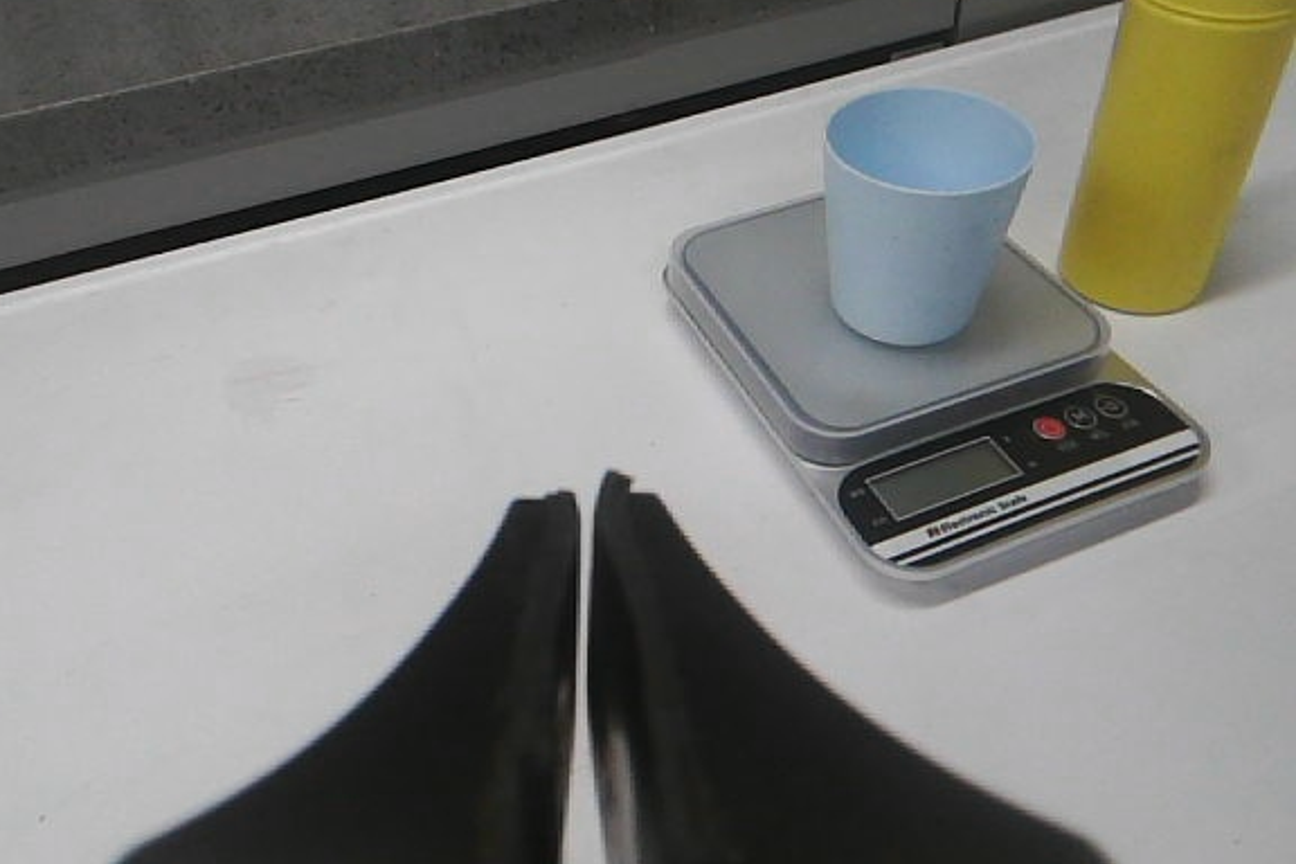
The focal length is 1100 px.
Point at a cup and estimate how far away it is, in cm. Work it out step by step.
Position in the image: (928, 165)
Endpoints: (929, 88), (929, 343)
Span in the image = 343 - 88 = 255 px
True span ≈ 10.0 cm
Depth = focal length * true span / span in the image = 1100 * 10.0 / 255 = 43.1 cm
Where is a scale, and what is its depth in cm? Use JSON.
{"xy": [984, 453], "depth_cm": 42.4}
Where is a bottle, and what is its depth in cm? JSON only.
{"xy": [1209, 12], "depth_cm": 41.2}
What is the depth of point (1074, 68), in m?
0.678
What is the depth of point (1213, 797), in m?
0.339
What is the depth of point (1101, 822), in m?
0.335
